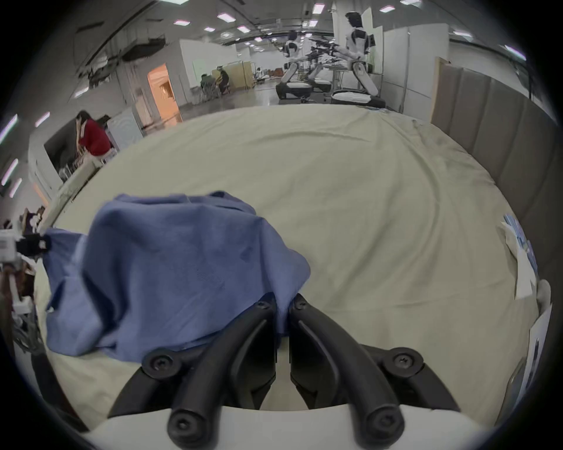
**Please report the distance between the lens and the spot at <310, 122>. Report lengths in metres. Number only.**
0.395

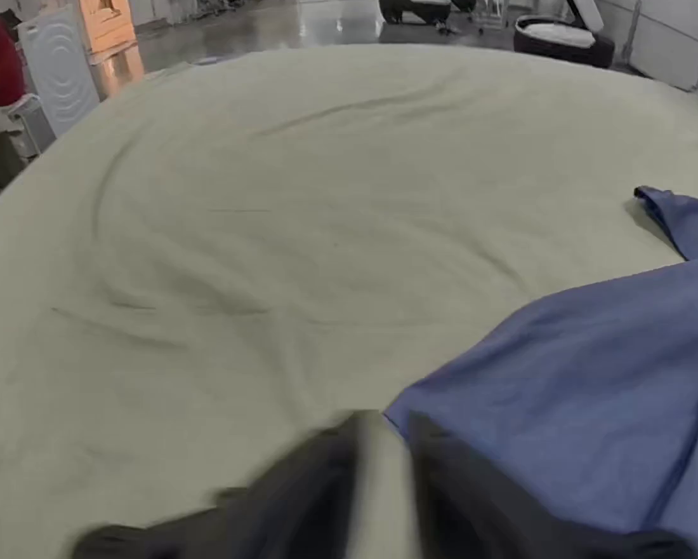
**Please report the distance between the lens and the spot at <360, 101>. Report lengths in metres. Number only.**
0.478

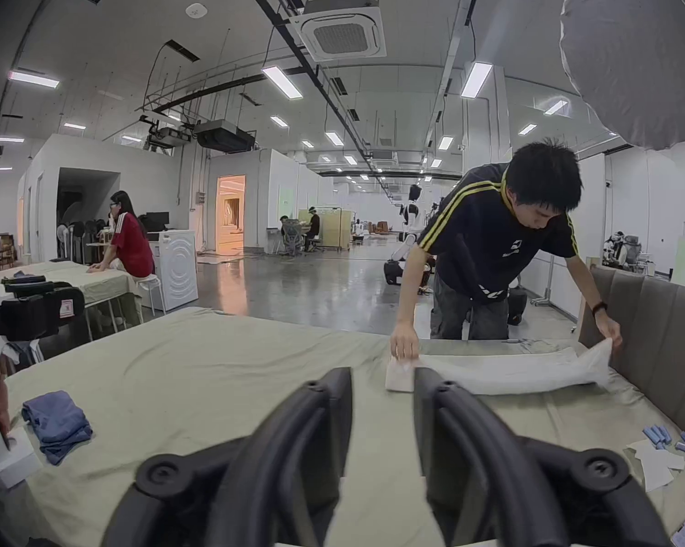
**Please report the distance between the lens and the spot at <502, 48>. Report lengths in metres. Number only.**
3.489

